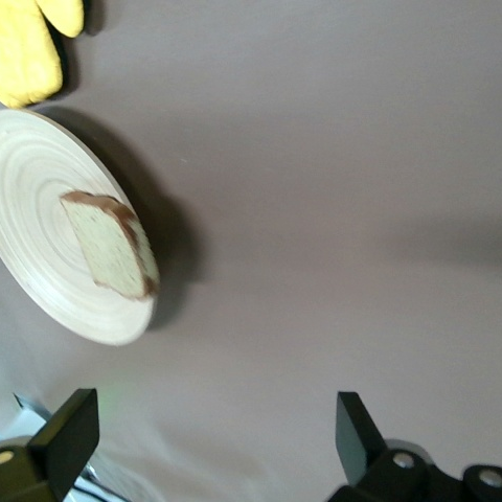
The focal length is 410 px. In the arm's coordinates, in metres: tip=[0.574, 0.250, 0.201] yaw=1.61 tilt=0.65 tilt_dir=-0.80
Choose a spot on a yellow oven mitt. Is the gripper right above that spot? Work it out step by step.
Yellow oven mitt: pixel (4, 33)
Where the gripper would land: (357, 213)
Gap right in the picture ≈ -0.322 m
Gap up in the picture ≈ 0.122 m
Picture right, in the arm's axes = (cos(yaw), sin(yaw)) = (cos(1.61), sin(1.61)) = (-0.039, 0.999)
Picture up, in the arm's axes = (-sin(yaw), cos(yaw)) = (-0.999, -0.039)
Move = gap right × picture right + gap up × picture up = -0.322 × (-0.039, 0.999) + 0.122 × (-0.999, -0.039) = (-0.109, -0.326) m
Goal = tip + move = (0.574, 0.250) + (-0.109, -0.326) = (0.465, -0.076) m
Length of the move = √((-0.109)² + (-0.326)²) = 0.344 m
Lined up (within 0.02 m)? 0.344 ≥ 0.02, so no
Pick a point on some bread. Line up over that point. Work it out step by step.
Bread: pixel (109, 230)
Where the gripper would land: (357, 213)
Gap right in the picture ≈ -0.216 m
Gap up in the picture ≈ -0.042 m
Picture right, in the arm's axes = (cos(yaw), sin(yaw)) = (cos(1.61), sin(1.61)) = (-0.039, 0.999)
Picture up, in the arm's axes = (-sin(yaw), cos(yaw)) = (-0.999, -0.039)
Move = gap right × picture right + gap up × picture up = -0.216 × (-0.039, 0.999) + (-0.042) × (-0.999, -0.039) = (0.050, -0.214) m
Goal = tip + move = (0.574, 0.250) + (0.050, -0.214) = (0.624, 0.036) m
Length of the move = √(0.050² + (-0.214)²) = 0.220 m
Lined up before the move (within 0.02 m)? 0.220 ≥ 0.02, so no
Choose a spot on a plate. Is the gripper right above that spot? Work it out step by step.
Plate: pixel (27, 161)
Where the gripper would land: (357, 213)
Gap right in the picture ≈ -0.374 m
Gap up in the picture ≈ -0.008 m (measured in the arm's xy plane; from this camera angle, the point appears above the landing spot)
Picture right, in the arm's axes = (cos(yaw), sin(yaw)) = (cos(1.61), sin(1.61)) = (-0.039, 0.999)
Picture up, in the arm's axes = (-sin(yaw), cos(yaw)) = (-0.999, -0.039)
Move = gap right × picture right + gap up × picture up = -0.374 × (-0.039, 0.999) + (-0.008) × (-0.999, -0.039) = (0.023, -0.373) m
Goal = tip + move = (0.574, 0.250) + (0.023, -0.373) = (0.597, -0.123) m
Length of the move = √(0.023² + (-0.373)²) = 0.374 m
Lined up (within 0.02 m)? 0.374 ≥ 0.02, so no
